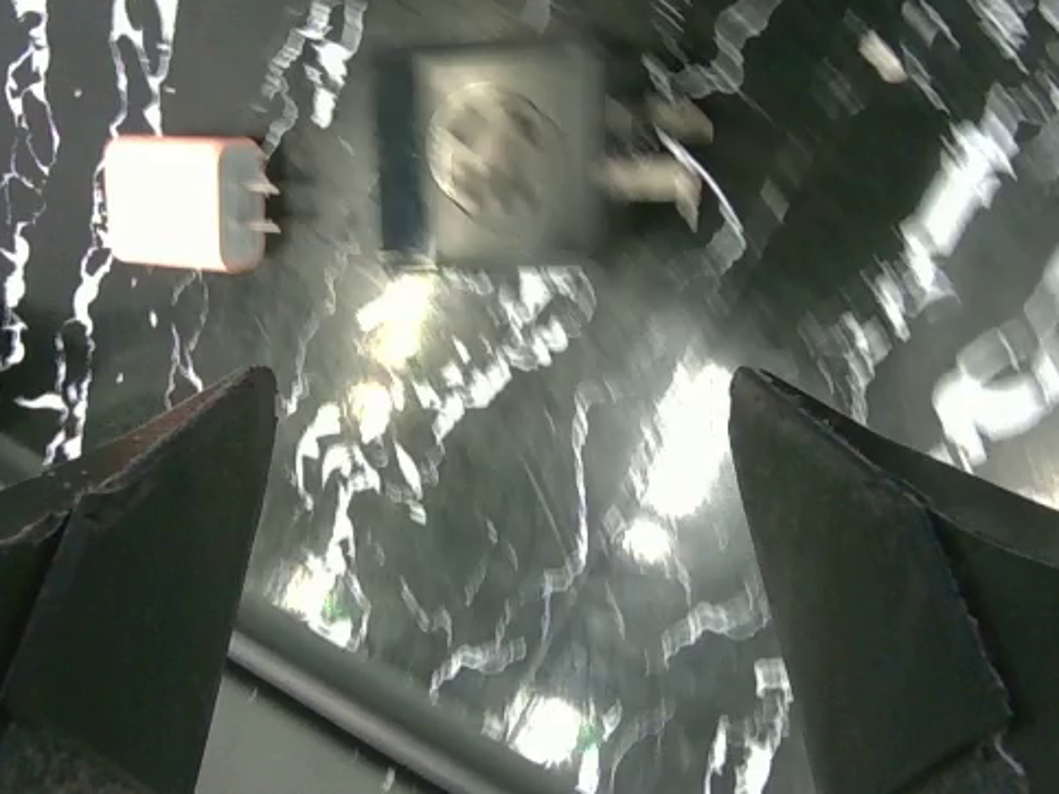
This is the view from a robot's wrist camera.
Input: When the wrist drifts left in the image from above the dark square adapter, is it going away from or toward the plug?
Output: toward
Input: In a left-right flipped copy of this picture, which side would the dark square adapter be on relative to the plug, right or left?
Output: left
